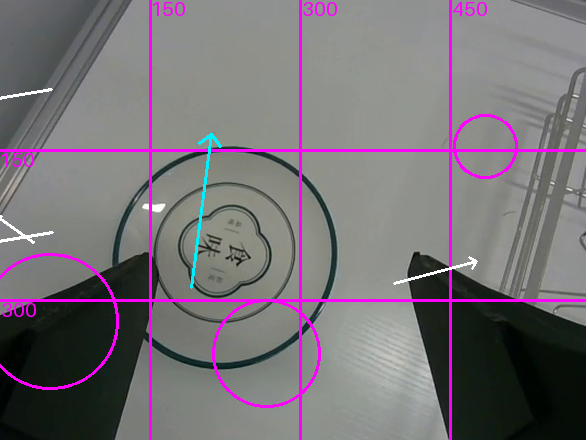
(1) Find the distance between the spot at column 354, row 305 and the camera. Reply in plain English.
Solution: Estimated at 0.353 m.
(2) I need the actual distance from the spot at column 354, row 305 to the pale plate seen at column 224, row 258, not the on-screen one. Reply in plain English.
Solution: They're about 0.115 m apart.
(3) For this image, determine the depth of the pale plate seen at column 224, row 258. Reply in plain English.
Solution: 0.361 m from the camera.
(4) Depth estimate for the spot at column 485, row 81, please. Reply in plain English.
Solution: Close to 0.407 m.
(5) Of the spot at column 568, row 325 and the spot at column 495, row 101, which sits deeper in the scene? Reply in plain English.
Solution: The farther one is the spot at column 495, row 101.
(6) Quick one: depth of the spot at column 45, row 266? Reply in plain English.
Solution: Around 0.365 m.
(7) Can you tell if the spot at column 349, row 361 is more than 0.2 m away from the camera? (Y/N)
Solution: Y
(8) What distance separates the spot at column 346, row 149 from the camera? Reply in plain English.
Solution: The spot at column 346, row 149 sits about 0.390 m away.
